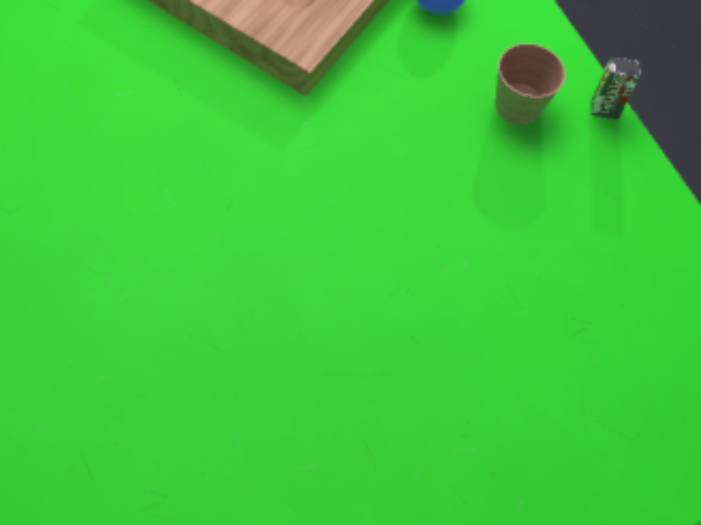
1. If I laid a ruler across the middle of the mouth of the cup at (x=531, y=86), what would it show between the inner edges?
Around 0.044 metres
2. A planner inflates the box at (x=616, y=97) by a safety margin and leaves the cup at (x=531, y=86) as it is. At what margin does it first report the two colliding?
Around 0.028 metres
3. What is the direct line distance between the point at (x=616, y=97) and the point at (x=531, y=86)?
Around 0.060 metres
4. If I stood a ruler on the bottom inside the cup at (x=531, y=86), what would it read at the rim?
Around 0.037 metres
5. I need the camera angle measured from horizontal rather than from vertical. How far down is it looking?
Around 60 degrees
